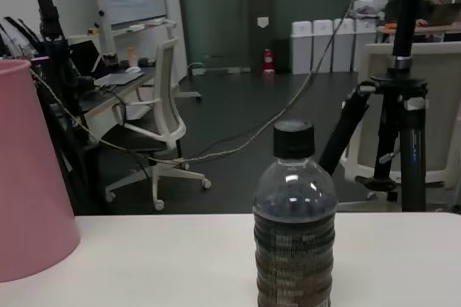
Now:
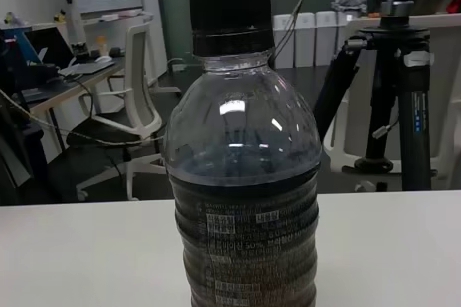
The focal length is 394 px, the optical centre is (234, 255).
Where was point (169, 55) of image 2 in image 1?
[189, 60]
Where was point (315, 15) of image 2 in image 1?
[333, 22]
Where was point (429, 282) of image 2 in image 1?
[407, 278]
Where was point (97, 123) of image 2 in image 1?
[127, 130]
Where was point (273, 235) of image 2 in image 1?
[311, 247]
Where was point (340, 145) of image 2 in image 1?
[354, 157]
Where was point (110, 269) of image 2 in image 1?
[190, 264]
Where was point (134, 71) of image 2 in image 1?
[163, 82]
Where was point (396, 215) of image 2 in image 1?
[390, 230]
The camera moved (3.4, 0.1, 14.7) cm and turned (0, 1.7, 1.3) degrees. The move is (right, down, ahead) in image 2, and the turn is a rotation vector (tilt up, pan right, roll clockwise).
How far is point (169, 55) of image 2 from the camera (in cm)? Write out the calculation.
Same point in image 1: (189, 60)
Lens distortion: small
With the camera's turn undone = (189, 60) rotated by (0, -1.7, -1.3) degrees = (173, 60)
Disparity in y = 60 - 55 = 5 px, too small to triangulate
Depth: about 609.0 cm
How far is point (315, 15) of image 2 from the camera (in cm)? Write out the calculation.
Same point in image 1: (333, 22)
Lens distortion: small
With the camera's turn undone = (333, 22) rotated by (0, -1.7, -1.3) degrees = (315, 22)
Disparity in y = 22 - 15 = 7 px, too small to triangulate
Depth: about 534.2 cm
